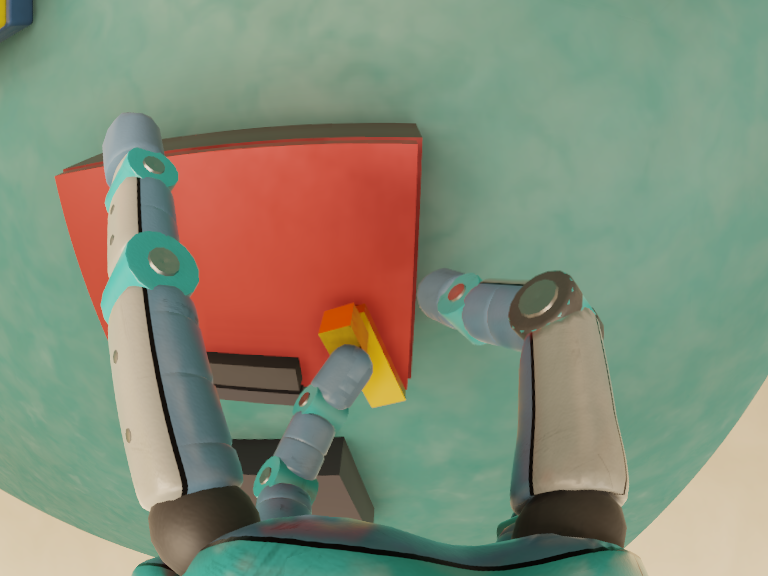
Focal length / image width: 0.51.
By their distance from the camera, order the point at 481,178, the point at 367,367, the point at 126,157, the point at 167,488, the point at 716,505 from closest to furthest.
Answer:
1. the point at 167,488
2. the point at 126,157
3. the point at 367,367
4. the point at 481,178
5. the point at 716,505

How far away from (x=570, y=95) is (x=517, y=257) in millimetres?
88

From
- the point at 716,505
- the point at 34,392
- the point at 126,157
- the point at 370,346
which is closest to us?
the point at 126,157

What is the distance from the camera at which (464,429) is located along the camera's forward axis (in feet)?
0.88

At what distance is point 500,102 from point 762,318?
287 millimetres

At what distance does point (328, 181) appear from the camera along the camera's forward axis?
0.13m

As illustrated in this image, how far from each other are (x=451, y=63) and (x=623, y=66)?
87mm

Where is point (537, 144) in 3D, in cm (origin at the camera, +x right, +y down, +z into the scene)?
(7.3, -6.8, 16.7)

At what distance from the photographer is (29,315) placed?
0.23 metres

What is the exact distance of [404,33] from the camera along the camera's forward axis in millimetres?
144

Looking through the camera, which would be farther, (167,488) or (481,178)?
(481,178)

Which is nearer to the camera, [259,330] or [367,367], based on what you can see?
[367,367]

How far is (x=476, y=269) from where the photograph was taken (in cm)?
20.2

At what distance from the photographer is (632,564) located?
0.03 meters

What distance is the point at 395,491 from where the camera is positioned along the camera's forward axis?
31.7cm

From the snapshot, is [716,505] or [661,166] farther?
[716,505]

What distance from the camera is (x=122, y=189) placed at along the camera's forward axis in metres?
0.06

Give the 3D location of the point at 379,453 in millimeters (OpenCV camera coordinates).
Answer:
(-4, 129, 286)

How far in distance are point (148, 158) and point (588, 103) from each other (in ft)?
0.59

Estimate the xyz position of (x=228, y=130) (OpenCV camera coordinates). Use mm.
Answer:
(-75, -76, 167)

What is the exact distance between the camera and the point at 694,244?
0.19m

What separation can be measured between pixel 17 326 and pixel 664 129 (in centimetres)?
49.9

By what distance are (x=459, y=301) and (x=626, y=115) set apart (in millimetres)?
149
